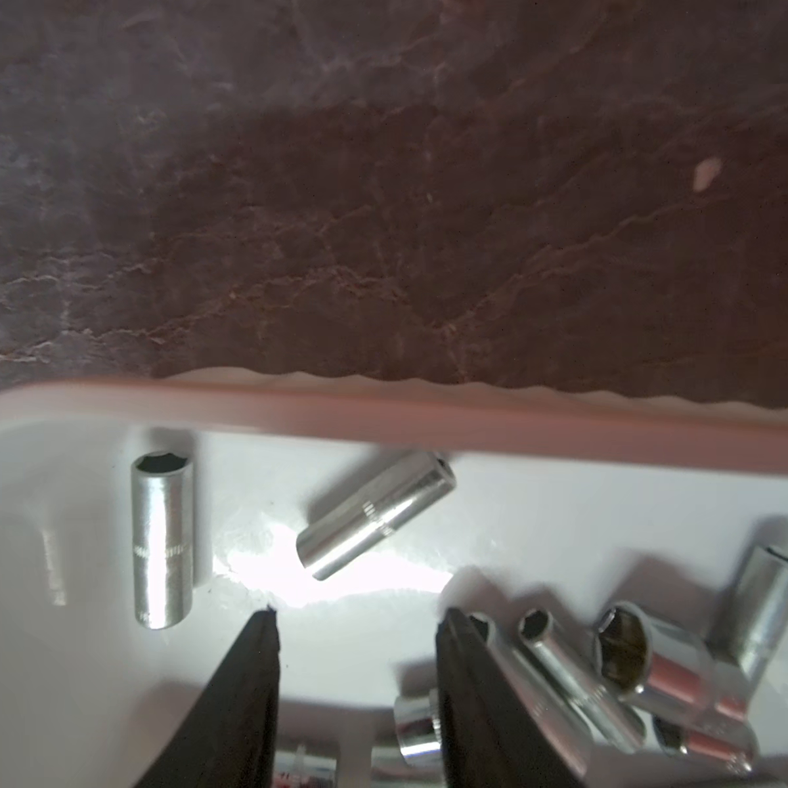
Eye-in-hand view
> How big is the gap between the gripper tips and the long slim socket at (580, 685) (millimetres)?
74
